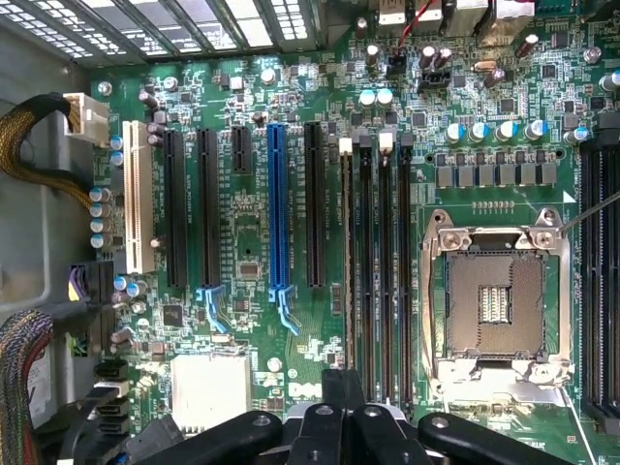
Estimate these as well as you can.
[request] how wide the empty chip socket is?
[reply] My estimate is 0.049 m.
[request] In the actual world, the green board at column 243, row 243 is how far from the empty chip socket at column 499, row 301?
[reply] Just about 0.145 m.
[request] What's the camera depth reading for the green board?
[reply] Roughly 0.222 m.
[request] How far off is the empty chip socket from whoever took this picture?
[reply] Close to 0.205 m.
